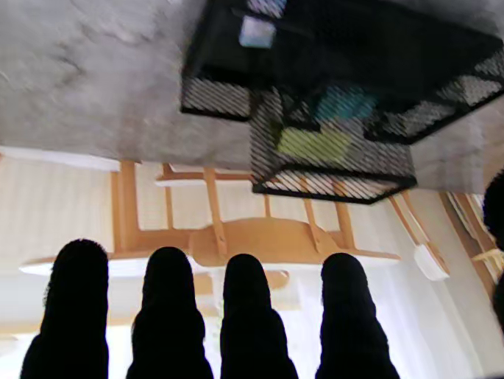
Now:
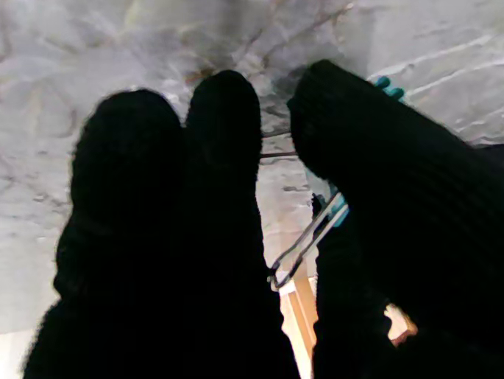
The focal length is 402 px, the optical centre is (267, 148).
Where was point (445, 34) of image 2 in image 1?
out of view
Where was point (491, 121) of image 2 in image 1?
out of view
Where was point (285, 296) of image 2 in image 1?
[106, 174]
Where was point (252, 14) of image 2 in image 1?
out of view
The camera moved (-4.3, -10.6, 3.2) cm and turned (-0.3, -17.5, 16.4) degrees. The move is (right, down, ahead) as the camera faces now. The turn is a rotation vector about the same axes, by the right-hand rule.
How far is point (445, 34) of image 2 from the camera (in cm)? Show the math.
Same point in image 1: out of view, so can't triangulate
Depth by eye ≈ 10.1 cm
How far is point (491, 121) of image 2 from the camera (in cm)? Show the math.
Same point in image 1: out of view, so can't triangulate
Depth by eye ≈ 15.4 cm
